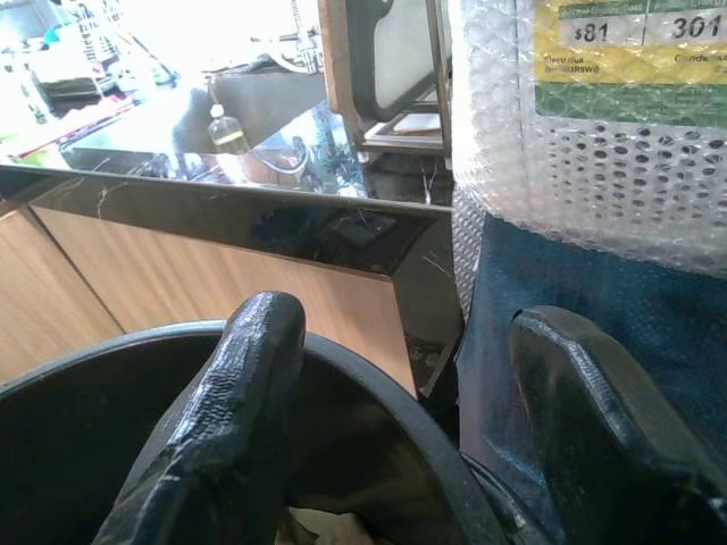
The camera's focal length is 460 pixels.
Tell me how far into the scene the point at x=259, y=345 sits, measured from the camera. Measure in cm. Roughly 7.3cm
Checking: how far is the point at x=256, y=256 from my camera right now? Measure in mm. Roughly 642mm
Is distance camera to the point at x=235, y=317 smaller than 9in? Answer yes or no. Yes
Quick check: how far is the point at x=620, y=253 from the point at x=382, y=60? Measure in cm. Roughly 23.9cm
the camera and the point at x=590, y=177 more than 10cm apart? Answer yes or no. Yes
